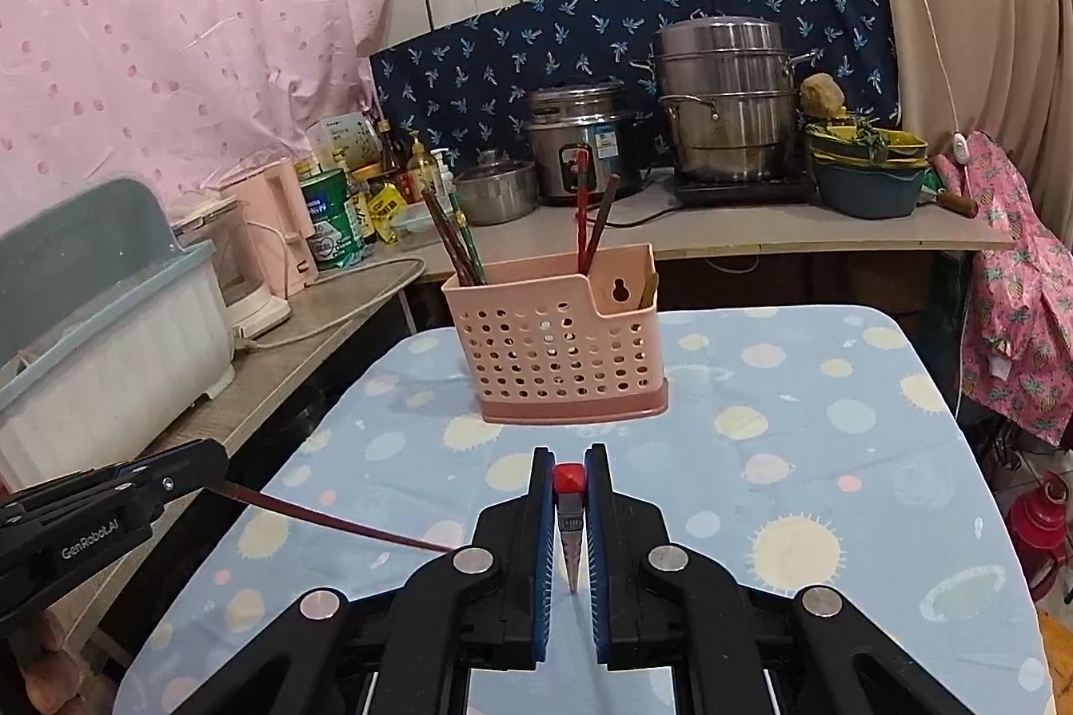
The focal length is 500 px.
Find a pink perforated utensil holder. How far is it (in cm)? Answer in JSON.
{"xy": [561, 347], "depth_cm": 43.5}
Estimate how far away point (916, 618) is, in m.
0.213
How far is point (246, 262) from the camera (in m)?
0.729
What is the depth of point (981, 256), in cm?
70.1
